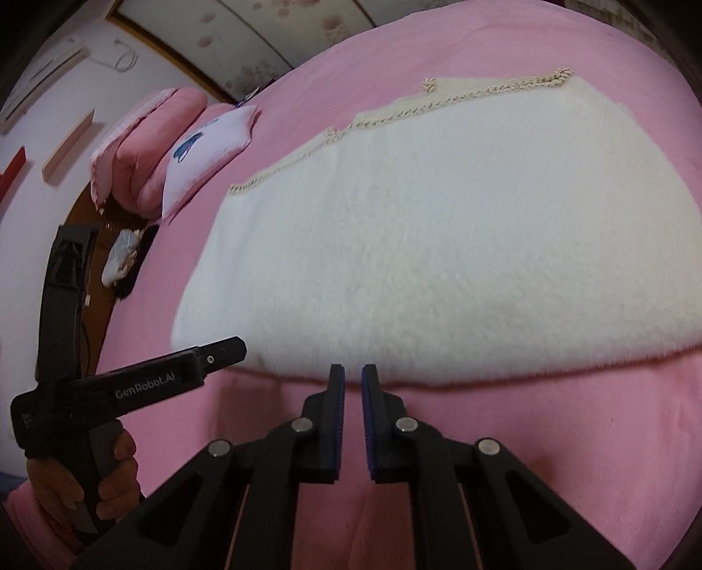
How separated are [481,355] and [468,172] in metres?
0.14

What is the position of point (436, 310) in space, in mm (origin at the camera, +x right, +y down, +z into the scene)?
(49, 7, 152)

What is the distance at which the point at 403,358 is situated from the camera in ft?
0.52

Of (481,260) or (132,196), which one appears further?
(132,196)

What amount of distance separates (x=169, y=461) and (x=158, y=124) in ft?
4.12

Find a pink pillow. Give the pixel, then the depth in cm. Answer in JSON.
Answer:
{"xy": [145, 145], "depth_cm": 73.9}

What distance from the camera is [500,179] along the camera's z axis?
0.16 meters

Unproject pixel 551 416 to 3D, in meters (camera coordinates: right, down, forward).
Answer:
(0.108, 0.064, 0.106)

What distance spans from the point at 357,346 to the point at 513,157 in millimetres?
185

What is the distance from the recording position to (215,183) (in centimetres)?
64.0

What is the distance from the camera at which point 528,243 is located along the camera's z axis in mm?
130

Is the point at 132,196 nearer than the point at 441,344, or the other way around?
the point at 441,344

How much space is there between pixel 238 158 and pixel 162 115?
28.17 inches

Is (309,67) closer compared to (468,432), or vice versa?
(468,432)

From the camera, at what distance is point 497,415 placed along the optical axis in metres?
0.12

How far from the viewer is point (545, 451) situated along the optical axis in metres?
0.10

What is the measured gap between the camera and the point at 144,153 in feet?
2.47

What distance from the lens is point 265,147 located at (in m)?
0.54
